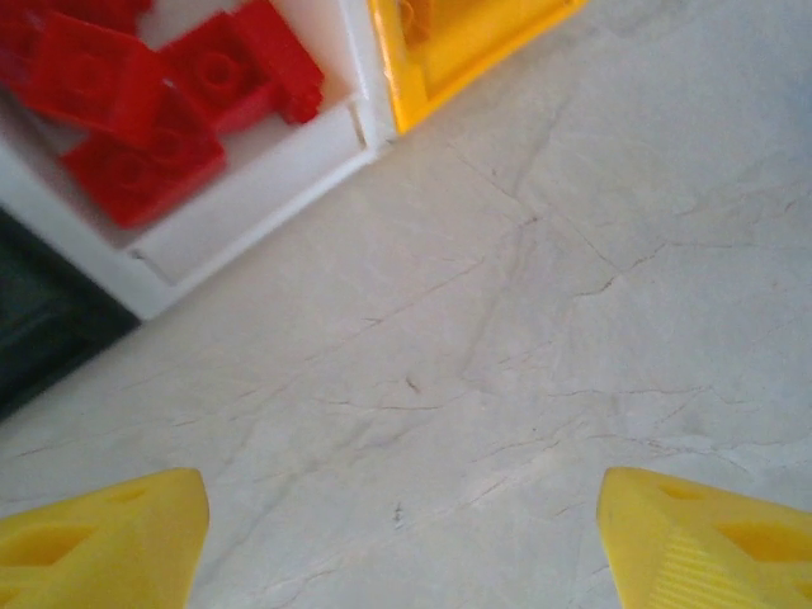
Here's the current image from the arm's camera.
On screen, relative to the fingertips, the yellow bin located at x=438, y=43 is higher.
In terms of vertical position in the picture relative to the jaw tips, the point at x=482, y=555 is further down.
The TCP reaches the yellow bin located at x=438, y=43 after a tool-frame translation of 1.5 cm right, 8.0 cm up and 14.8 cm forward.
